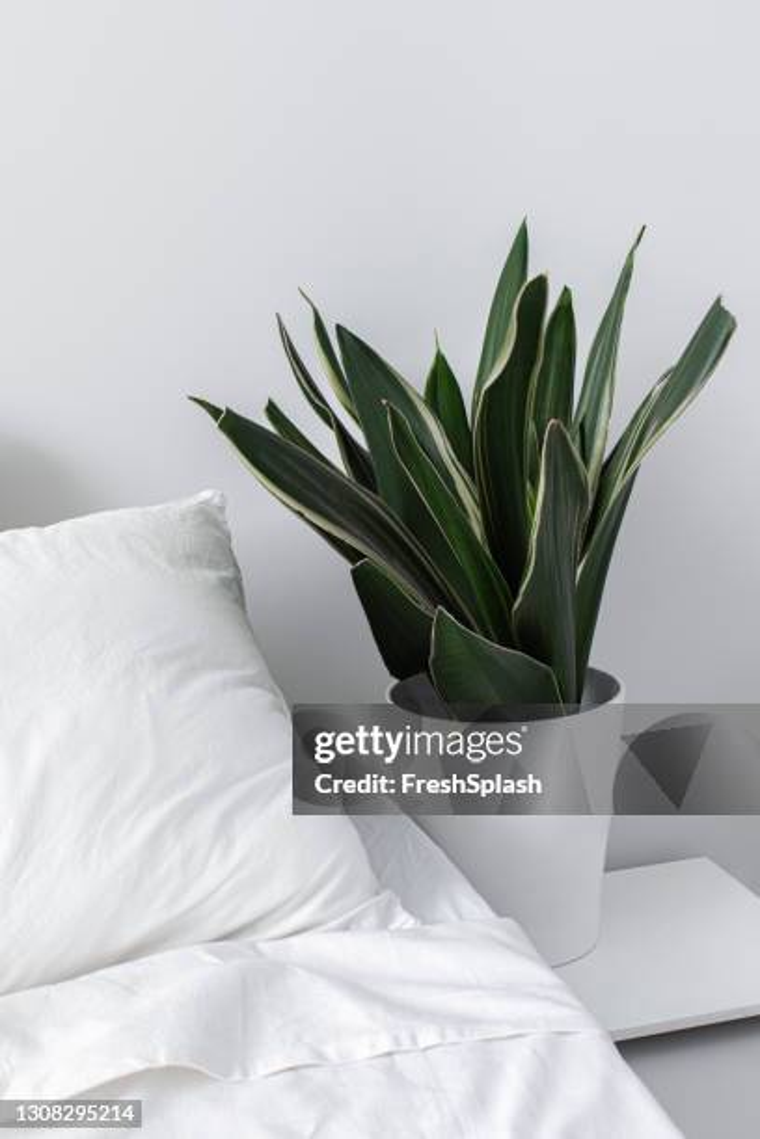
Along its longest axis, the potted plant at pixel (x=487, y=542) measures 0.5 m.
A string stretched from the dark green leaf at pixel (x=511, y=438) to the cylindrical planter at pixel (x=546, y=840) would measure 0.3 m.
The camera sees the potted plant at pixel (x=487, y=542) at a depth of 1.4 m.
The longest visible dimension of the cylindrical planter is 0.2 m.
